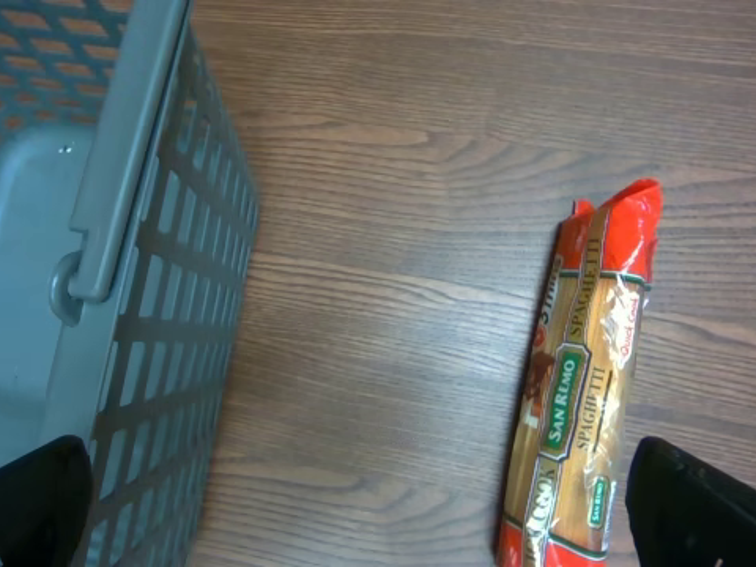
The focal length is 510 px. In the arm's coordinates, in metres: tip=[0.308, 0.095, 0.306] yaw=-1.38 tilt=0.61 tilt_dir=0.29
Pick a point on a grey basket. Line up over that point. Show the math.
Grey basket: at (52, 202)
Where the gripper would land: (378, 387)
Offset right in the picture ≈ -0.284 m
Offset up in the picture ≈ 0.156 m
Picture right, in the arm's axes = (cos(yaw), sin(yaw)) = (cos(-1.38), sin(-1.38)) = (0.190, -0.982)
Picture up, in the arm's axes = (-sin(yaw), cos(yaw)) = (0.982, 0.190)
Move = offset right · picture right + offset up · picture up = -0.284 · (0.190, -0.982) + 0.156 · (0.982, 0.190) = (0.099, 0.309) m
Target = tip + move = (0.308, 0.095) + (0.099, 0.309) = (0.407, 0.404) m
Distance to move = √(0.099² + 0.309²) = 0.324 m
Lined up before moving (within 0.02 m)? 0.324 ≥ 0.02, so no
